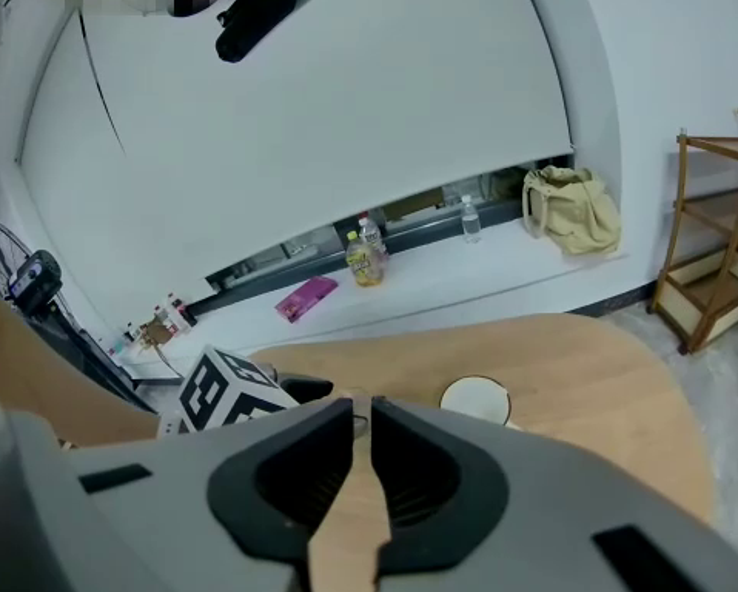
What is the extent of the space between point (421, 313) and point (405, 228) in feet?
1.43

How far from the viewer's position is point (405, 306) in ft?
2.62

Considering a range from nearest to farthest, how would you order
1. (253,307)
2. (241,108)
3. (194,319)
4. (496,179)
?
(241,108)
(496,179)
(253,307)
(194,319)

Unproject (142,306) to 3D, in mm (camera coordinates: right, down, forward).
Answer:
(-1605, 87, 1251)

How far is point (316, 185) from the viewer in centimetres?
76.8

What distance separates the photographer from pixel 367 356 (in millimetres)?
494

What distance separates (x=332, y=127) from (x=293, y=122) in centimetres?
13.6

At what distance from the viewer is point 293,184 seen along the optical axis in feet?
2.52

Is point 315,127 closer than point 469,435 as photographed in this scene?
No

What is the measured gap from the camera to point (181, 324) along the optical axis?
1.17 meters

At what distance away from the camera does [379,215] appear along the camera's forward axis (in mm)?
1116

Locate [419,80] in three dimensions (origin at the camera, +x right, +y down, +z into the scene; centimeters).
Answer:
(16.3, -65.9, 55.2)

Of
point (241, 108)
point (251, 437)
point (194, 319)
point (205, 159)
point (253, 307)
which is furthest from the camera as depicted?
point (194, 319)

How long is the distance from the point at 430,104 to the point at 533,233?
1.863ft

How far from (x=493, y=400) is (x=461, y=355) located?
0.585 feet

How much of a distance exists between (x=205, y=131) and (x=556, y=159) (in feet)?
4.37

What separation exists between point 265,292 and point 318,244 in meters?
0.39

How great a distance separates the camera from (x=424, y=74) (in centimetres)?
53.9

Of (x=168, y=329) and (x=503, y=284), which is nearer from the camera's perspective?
(x=503, y=284)

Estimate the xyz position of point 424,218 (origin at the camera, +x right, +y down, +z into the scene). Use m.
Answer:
(0.272, -0.378, 1.087)

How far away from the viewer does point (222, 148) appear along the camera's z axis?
27.32 inches

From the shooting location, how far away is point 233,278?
1.37 m

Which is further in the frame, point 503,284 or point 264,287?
point 264,287
